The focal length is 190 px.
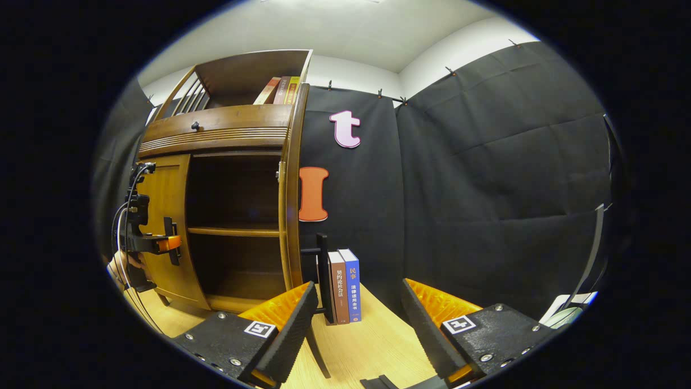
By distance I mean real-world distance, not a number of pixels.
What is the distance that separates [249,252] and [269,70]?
994 millimetres

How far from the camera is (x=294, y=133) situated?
0.512 ft

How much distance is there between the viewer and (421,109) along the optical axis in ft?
3.313

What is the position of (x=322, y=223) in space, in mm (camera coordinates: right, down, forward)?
(-131, 184, 993)

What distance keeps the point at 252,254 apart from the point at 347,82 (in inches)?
91.48

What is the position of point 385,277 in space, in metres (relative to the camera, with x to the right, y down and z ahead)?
(0.244, 0.587, 0.997)

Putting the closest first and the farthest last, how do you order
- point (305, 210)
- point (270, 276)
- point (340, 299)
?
point (340, 299) → point (270, 276) → point (305, 210)

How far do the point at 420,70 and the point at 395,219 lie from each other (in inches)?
85.75

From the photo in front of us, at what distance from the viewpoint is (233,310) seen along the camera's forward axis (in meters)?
0.353

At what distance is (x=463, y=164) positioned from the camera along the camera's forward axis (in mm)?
710

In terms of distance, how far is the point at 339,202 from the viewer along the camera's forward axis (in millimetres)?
1022

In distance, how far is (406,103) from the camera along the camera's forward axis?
1.198 metres

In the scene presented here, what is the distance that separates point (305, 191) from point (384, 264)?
0.677 meters

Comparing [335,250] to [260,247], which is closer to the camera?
[260,247]

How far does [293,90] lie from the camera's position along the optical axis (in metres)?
0.620

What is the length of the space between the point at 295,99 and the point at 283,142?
0.284 m

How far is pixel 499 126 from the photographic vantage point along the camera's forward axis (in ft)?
1.671

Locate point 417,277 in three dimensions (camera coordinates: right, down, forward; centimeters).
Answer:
(41.5, 55.3, 89.8)

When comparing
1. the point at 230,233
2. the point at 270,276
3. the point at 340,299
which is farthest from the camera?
the point at 270,276

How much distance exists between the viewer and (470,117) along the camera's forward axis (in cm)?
64.9

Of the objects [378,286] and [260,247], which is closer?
[260,247]

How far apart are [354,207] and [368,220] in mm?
120

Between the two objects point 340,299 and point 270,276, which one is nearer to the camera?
point 340,299
